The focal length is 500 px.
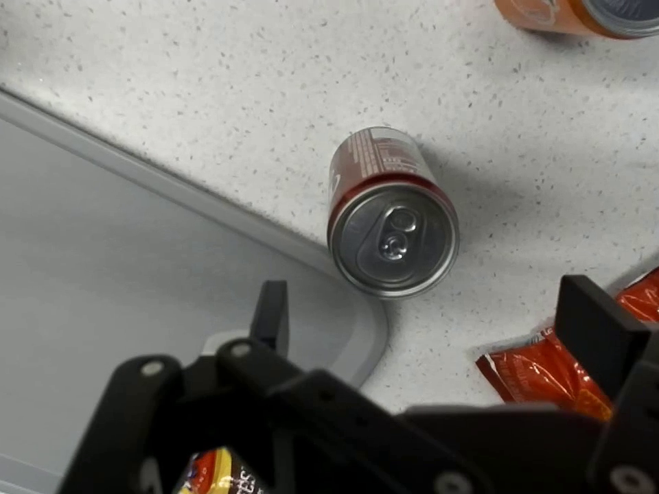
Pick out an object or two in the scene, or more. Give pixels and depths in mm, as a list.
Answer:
- red can (394, 212): 197 mm
- grey tray (56, 240): 324 mm

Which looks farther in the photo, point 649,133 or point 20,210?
point 20,210

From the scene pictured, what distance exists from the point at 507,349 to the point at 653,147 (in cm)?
15.6

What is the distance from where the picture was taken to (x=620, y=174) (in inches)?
11.82

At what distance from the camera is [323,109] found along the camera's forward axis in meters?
0.288

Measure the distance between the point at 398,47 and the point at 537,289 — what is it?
0.180m

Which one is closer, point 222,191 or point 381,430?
point 381,430

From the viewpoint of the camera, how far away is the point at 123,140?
29.9 cm

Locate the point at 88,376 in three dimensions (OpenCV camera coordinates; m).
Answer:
(-0.177, 0.095, 0.368)

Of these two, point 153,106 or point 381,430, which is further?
point 153,106

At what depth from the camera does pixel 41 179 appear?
0.307 m

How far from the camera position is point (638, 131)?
290 millimetres

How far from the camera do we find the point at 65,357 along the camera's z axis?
36.2 centimetres

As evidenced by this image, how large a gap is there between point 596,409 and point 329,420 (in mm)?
298

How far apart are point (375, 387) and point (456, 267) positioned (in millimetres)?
112

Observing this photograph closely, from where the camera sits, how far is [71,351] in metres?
0.360

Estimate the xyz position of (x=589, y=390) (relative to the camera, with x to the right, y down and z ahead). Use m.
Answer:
(0.164, 0.091, 0.319)

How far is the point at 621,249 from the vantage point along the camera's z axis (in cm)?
32.1
